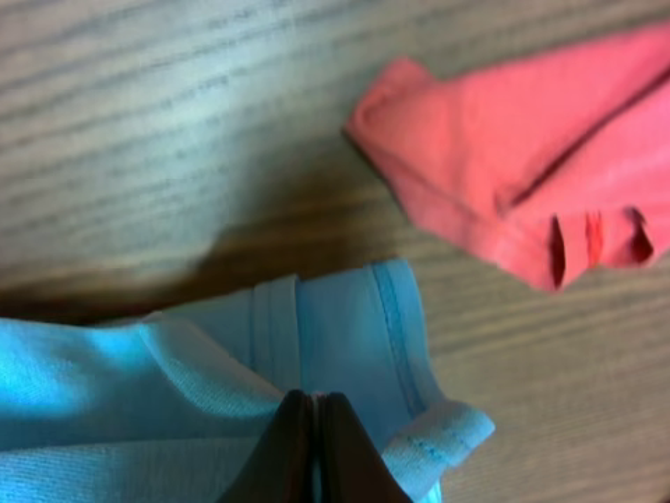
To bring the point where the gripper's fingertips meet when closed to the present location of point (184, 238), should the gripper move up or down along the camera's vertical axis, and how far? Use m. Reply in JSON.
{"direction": "up", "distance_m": 0.039}

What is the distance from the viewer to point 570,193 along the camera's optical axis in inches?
6.16

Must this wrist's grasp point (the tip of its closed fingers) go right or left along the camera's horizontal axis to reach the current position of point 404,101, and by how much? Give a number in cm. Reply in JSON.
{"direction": "right", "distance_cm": 2.8}

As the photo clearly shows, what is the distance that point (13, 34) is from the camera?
141mm

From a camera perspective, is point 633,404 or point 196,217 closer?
point 196,217

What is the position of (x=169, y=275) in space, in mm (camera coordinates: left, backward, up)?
(63, -170, -9)

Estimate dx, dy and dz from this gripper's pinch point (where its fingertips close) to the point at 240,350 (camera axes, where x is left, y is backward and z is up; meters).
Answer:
(0.027, -0.056, 0.002)

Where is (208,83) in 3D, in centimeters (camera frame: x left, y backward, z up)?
(4.4, -15.3, 5.8)

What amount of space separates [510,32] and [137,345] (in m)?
0.169

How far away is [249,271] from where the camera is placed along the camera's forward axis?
0.173 m

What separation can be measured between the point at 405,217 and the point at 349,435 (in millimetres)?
115

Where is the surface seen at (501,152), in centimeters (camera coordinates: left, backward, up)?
(-5.8, -15.9, 3.4)

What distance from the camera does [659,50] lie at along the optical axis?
15.7 centimetres

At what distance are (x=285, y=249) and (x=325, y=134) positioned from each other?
45 millimetres

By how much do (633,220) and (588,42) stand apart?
68mm

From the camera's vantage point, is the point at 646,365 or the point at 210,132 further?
the point at 646,365

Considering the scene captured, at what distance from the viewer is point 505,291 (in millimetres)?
190

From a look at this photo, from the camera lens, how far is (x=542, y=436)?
214 millimetres

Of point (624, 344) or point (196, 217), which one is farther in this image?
point (624, 344)

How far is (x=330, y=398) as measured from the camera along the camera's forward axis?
0.282 feet

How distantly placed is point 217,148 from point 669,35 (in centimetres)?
16.0

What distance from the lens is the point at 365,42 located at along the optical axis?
156mm

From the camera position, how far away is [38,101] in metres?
0.147

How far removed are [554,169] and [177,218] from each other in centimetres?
13.4

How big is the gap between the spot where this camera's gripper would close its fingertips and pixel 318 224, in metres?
0.089
